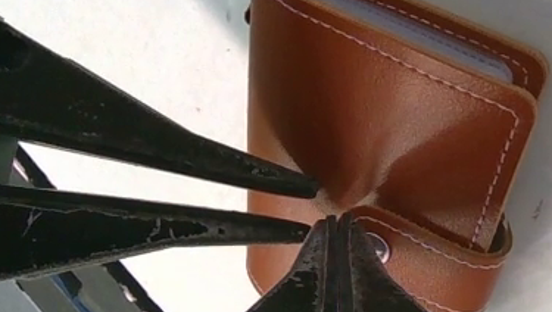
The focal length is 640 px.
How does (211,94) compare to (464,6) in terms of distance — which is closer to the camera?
(464,6)

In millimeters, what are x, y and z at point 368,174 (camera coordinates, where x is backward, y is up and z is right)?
(-145, -4, 22)

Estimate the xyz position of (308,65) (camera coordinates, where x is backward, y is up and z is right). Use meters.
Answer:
(-0.144, 0.020, 0.008)

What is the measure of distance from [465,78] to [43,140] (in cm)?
7.9

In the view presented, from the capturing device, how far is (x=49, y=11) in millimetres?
248

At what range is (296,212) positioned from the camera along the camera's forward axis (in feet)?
0.54

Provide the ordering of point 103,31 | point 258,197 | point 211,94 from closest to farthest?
point 258,197 < point 211,94 < point 103,31

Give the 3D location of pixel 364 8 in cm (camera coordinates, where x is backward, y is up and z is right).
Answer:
(-14.5, 3.4, 2.1)

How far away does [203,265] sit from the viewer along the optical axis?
0.27m

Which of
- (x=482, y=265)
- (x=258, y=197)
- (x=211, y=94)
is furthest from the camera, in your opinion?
(x=211, y=94)

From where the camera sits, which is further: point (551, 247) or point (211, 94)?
point (211, 94)

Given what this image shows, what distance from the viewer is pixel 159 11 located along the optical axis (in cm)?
20.4

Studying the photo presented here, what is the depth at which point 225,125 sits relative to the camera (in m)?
0.21

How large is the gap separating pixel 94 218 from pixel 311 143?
0.177ft

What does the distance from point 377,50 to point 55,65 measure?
0.202 ft

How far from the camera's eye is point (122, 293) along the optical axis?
333mm

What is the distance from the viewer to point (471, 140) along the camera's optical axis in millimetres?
124

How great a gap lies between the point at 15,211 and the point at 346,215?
6.6 centimetres

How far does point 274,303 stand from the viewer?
0.306 feet

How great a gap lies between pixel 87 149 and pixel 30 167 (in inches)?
8.33

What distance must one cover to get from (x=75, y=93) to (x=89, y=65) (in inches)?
5.26

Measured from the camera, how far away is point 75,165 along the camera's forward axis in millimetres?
295

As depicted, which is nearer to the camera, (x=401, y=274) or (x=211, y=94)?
(x=401, y=274)
